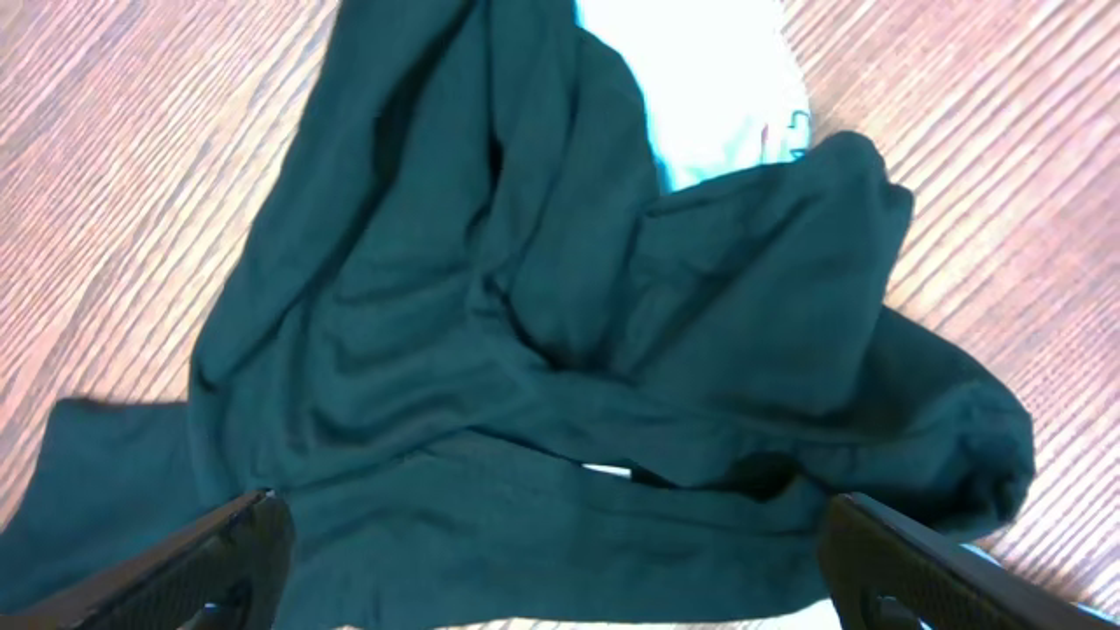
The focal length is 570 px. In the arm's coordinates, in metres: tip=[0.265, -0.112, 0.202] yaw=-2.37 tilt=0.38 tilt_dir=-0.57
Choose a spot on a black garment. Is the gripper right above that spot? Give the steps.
Black garment: at (499, 321)
Spot straight below the gripper: (591, 356)
Gap right in the image ~ -0.048 m
Gap up in the image ~ 0.018 m
Image right, in the arm's axes = (cos(yaw), sin(yaw)) = (cos(-2.37), sin(-2.37)) = (-0.717, -0.697)
Image up, in the arm's axes = (-sin(yaw), cos(yaw)) = (0.697, -0.717)
Move = gap right * image right + gap up * image up = -0.048 * (-0.717, -0.697) + 0.018 * (0.697, -0.717) = (0.047, 0.021) m
New position = tip + move = (0.265, -0.112) + (0.047, 0.021) = (0.312, -0.091) m
Distance to move = sqrt(0.047**2 + 0.021**2) = 0.051 m
Lined up (within 0.02 m)? 0.051 >= 0.02, so no
